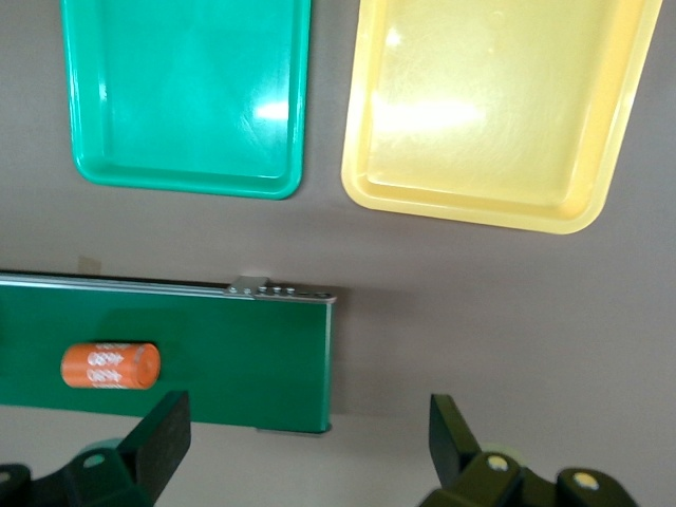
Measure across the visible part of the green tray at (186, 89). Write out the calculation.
Physical size ≈ 25.1 cm
Edges: (70, 99), (304, 99)
Size in the image = 304 - 70 = 234 px
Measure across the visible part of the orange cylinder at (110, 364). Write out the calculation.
Physical size ≈ 4.5 cm
Edges: (110, 343), (110, 388)
Size in the image = 388 - 343 = 45 px
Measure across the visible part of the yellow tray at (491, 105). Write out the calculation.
Physical size ≈ 26.7 cm
Edges: (352, 87), (627, 118)
Size in the image = sqrt((627 - 352)^2 + (118 - 87)^2) = 277 px
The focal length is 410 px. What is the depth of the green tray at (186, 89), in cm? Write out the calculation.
Distance from the camera = focal length * physical size / size in the image = 410 * 25.1 / 234 = 44.0 cm
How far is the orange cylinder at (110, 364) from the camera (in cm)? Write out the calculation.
Distance from the camera = focal length * physical size / size in the image = 410 * 4.5 / 45 = 41.0 cm
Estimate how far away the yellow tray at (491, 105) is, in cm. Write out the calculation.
Distance from the camera = focal length * physical size / size in the image = 410 * 26.7 / 277 = 39.5 cm
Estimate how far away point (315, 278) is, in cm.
47.5
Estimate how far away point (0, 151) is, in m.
0.47
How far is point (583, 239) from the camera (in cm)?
43.9
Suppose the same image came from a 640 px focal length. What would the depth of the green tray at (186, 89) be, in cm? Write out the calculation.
Distance from the camera = focal length * physical size / size in the image = 640 * 25.1 / 234 = 68.6 cm
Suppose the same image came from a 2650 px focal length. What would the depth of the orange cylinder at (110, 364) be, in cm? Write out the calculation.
Distance from the camera = focal length * physical size / size in the image = 2650 * 4.5 / 45 = 265.0 cm
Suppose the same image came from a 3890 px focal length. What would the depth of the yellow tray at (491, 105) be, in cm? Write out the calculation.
Distance from the camera = focal length * physical size / size in the image = 3890 * 26.7 / 277 = 375.0 cm
